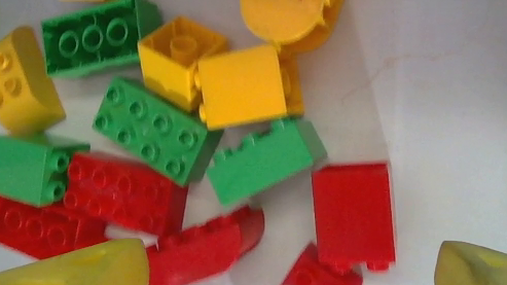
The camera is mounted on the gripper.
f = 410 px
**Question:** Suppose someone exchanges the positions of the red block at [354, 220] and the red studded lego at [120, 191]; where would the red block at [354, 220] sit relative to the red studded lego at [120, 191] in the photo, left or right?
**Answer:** left

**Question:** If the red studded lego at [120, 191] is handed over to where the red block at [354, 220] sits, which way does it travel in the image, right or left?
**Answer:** right

